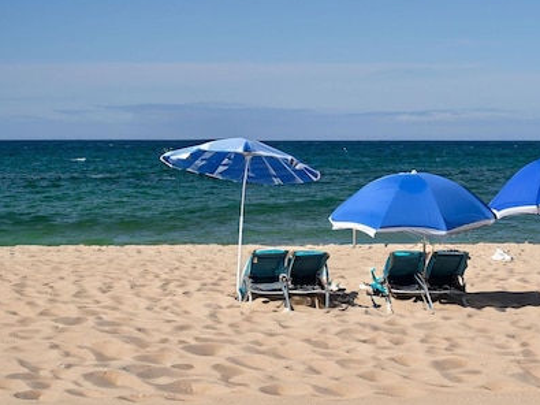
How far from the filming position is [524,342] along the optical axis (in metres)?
6.55

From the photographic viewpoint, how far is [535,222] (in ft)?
67.3

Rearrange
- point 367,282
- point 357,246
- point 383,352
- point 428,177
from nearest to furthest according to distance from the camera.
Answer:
point 383,352 → point 428,177 → point 367,282 → point 357,246

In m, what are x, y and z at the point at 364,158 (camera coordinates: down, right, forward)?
(-4.40, 9.35, 73.50)

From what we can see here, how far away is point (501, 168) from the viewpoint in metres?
53.6

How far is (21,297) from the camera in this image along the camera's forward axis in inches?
330

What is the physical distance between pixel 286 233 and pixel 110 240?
4.46 meters

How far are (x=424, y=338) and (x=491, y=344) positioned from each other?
23.0 inches

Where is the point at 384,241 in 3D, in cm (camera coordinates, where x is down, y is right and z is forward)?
(96, 283, 1832)

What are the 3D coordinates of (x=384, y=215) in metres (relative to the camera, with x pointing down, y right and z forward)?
(0.14, 1.20, 7.79)

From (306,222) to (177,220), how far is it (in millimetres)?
3882

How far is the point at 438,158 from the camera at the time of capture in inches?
2953

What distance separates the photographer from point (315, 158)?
7020 centimetres

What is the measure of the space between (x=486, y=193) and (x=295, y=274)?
26878 mm

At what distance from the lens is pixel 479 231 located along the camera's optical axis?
1928 cm

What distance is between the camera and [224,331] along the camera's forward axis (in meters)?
6.94

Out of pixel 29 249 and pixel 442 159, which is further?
pixel 442 159

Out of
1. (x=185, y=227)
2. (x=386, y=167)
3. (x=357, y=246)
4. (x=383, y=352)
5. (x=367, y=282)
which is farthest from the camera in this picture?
(x=386, y=167)

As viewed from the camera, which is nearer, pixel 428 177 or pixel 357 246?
pixel 428 177

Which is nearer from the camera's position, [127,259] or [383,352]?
[383,352]

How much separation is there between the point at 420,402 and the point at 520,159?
221 feet

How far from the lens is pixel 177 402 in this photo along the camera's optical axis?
16.3 ft

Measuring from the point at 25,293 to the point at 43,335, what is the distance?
2.18m
